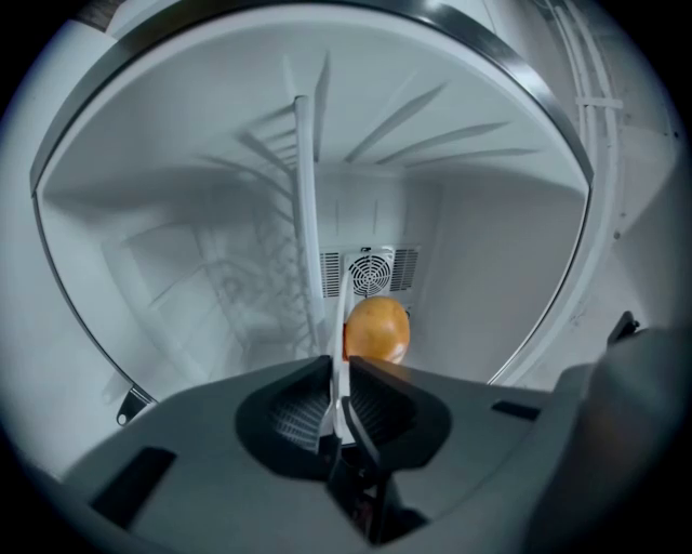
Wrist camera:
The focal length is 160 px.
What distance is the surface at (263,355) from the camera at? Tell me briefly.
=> Relative to the camera, the surface at (263,355) sits at a depth of 31.0 centimetres.
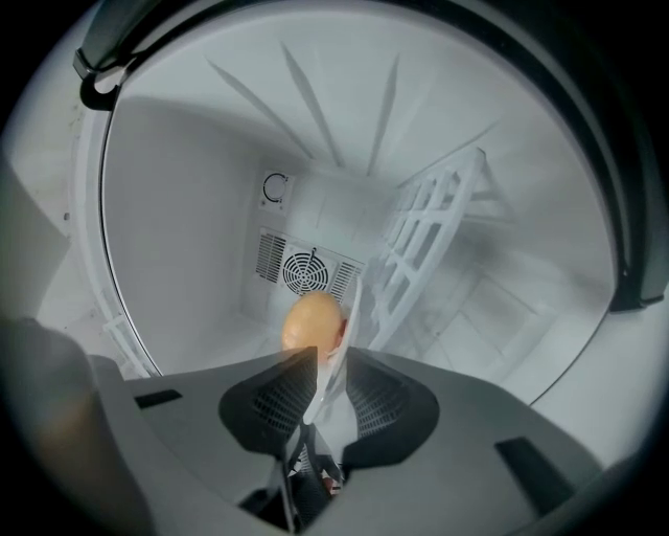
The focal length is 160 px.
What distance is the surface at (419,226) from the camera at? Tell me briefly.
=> Relative to the camera, the surface at (419,226) sits at a depth of 9.3 centimetres.
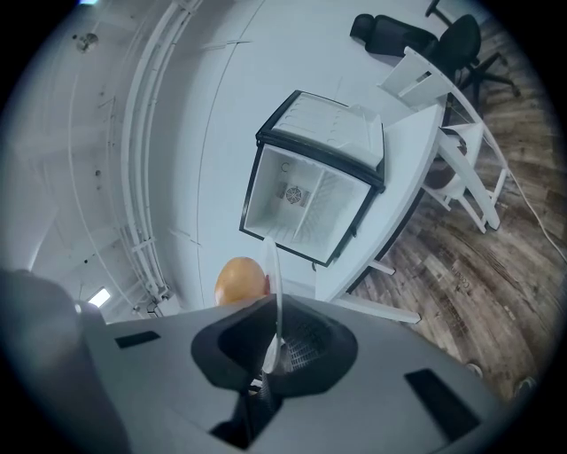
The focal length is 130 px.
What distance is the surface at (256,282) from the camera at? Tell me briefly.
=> Relative to the camera, the surface at (256,282) sits at a depth of 13.6 centimetres.
